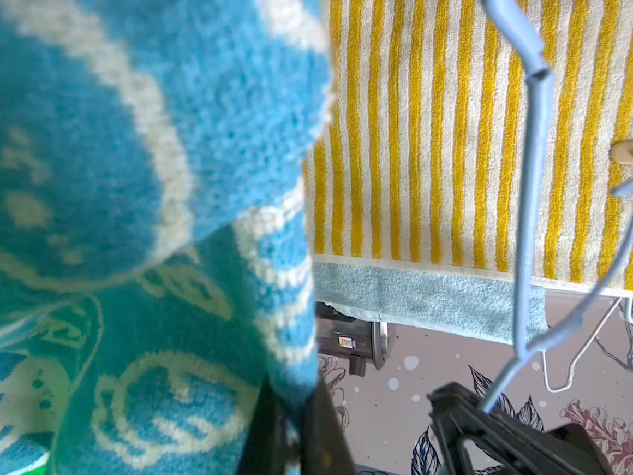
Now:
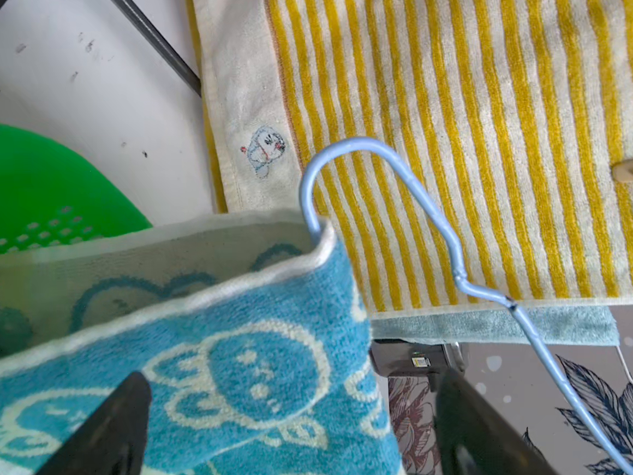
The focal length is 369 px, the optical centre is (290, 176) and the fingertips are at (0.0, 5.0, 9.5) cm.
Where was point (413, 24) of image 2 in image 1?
out of view
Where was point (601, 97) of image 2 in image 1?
[626, 63]
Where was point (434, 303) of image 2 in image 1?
[394, 256]
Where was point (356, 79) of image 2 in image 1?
out of view
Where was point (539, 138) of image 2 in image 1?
[551, 97]
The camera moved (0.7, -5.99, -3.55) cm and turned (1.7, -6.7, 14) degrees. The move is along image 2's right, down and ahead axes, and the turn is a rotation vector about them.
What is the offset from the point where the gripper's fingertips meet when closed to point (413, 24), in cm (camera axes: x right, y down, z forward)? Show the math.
In image 1: out of view, so can't triangulate
Depth by eye ~ 27.9 cm
Right of the camera ~ 9.3 cm
Down from the camera ~ -10.8 cm
From the fingertips = (right, down, depth) - fingertips = (9.3, -10.8, 27.9) - (0.0, 5.0, 9.5) = (9.3, -15.8, 18.4) cm
Would the fingertips close on that exact spot? no
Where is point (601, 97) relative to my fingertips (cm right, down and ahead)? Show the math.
In image 1: (626, 63)
Lens distortion: small
Without the rotation = (626, 63) rotated by (-1.7, 6.7, -14) degrees = (667, -29)
Parallax in y = -29 - 97 = -126 px
Pixels from centre = -29 - 176 = -205 px
Depth = (focal length * move down - pixels from centre * move ahead) / parallax = (369 * (-5.99) - (-205) * (-3.55)) / (-126) = (-2210.31 - 727.75) / (-126) = -2938.06 / (-126) = 23.3 cm
Right of the camera ~ 19.6 cm
Down from the camera ~ -4.7 cm
From the fingertips = (right, down, depth) - fingertips = (19.6, -4.7, 23.3) - (0.0, 5.0, 9.5) = (19.6, -9.7, 13.8) cm
Would the fingertips close on that exact spot? no
